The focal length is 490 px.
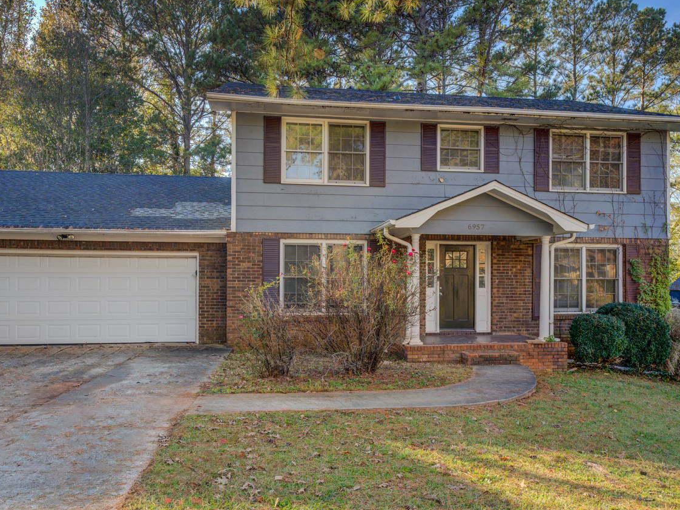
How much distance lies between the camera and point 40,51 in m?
21.3

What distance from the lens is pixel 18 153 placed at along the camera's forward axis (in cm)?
2180

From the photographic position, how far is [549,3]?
79.4ft

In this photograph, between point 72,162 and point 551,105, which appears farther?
point 72,162

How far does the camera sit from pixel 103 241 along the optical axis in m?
11.0

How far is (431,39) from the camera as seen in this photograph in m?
19.0

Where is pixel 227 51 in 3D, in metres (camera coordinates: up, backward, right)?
(7.57, -18.94, -4.22)

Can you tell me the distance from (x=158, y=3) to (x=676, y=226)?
30884mm

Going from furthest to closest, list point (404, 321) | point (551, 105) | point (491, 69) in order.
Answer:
point (491, 69) > point (551, 105) > point (404, 321)

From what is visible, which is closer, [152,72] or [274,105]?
[274,105]

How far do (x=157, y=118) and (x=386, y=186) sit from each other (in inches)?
573

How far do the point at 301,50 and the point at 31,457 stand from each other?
4.75 meters

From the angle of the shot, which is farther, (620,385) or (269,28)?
(620,385)

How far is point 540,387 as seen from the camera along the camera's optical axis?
25.5 feet

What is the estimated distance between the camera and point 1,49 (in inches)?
833

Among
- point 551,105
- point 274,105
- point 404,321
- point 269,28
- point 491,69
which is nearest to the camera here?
point 269,28

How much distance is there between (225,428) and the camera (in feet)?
16.9

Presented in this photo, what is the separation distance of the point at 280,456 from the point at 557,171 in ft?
32.1

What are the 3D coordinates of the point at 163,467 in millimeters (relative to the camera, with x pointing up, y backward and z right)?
(-1769, -4019, -1460)

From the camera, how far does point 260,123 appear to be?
418 inches

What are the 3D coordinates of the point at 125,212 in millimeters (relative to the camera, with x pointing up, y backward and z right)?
(976, -11618, -5015)

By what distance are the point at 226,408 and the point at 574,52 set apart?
25190 mm

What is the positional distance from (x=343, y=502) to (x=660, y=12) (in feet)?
89.4
